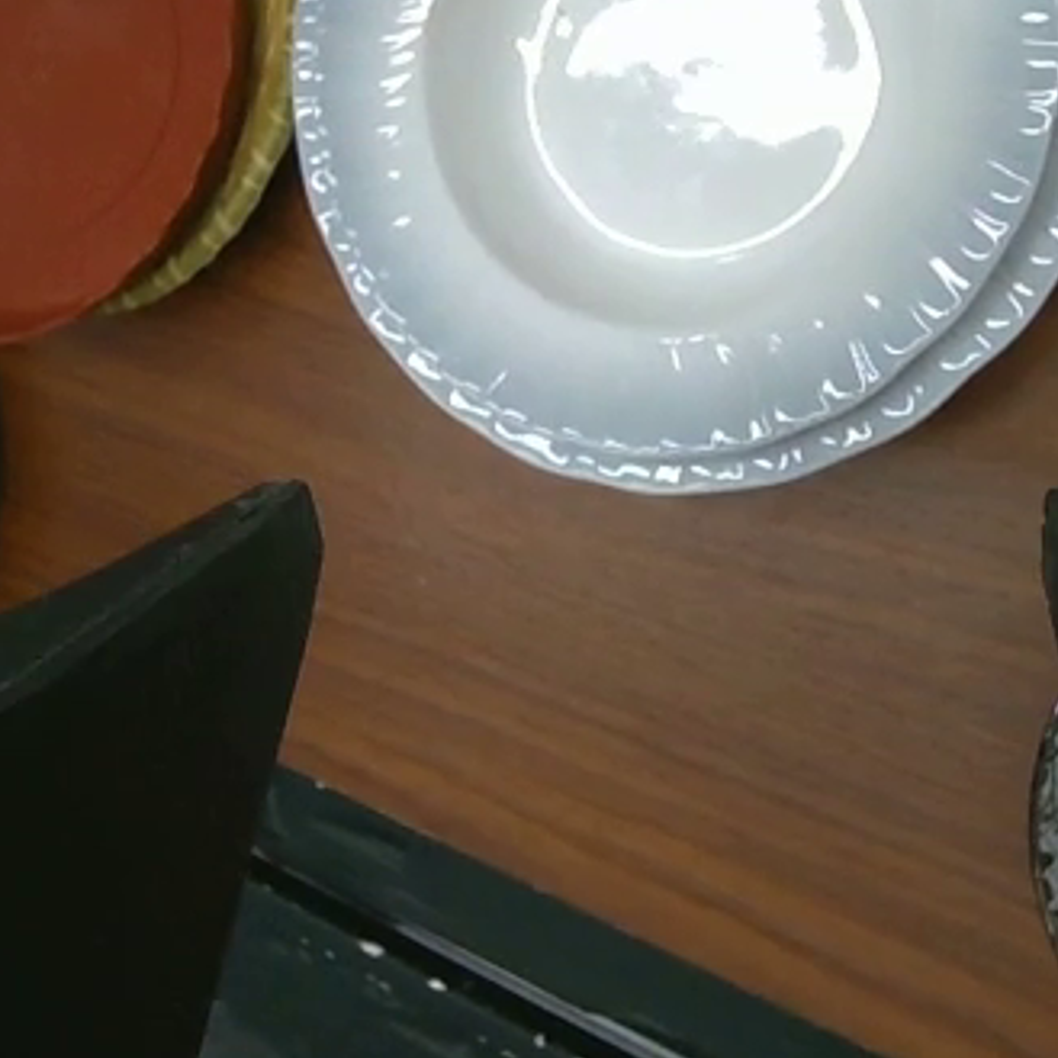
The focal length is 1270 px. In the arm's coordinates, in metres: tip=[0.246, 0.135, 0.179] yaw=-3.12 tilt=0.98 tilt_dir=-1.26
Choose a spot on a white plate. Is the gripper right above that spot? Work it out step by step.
White plate: pixel (725, 43)
Going straight down, the gripper lands at: (958, 454)
Error right in the image ≈ -0.050 m
Error up in the image ≈ 0.098 m
Image right, in the arm's axes = (cos(yaw), sin(yaw)) = (cos(-3.12), sin(-3.12)) = (-1.000, -0.022)
Image up, in the arm's axes = (-sin(yaw), cos(yaw)) = (0.022, -1.000)
Move = error right × image right + error up × image up = -0.050 × (-1.000, -0.022) + 0.098 × (0.022, -1.000) = (0.052, -0.097) m
Target = tip + move = (0.246, 0.135) + (0.052, -0.097) = (0.298, 0.038) m
Distance to move = √(0.052² + (-0.097)²) = 0.110 m
Lined up (within 0.02 m)? 0.110 ≥ 0.02, so no
